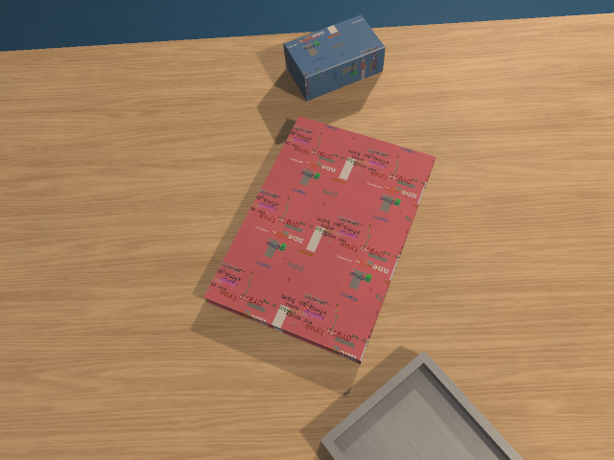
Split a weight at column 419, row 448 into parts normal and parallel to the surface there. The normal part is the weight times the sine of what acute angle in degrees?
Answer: 90 deg
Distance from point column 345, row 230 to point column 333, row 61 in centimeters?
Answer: 16.0cm
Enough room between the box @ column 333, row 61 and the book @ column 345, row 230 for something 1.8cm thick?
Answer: yes
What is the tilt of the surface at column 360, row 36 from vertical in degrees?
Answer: 90 deg
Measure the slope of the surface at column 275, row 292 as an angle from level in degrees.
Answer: 0 deg
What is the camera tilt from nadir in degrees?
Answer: 27 deg
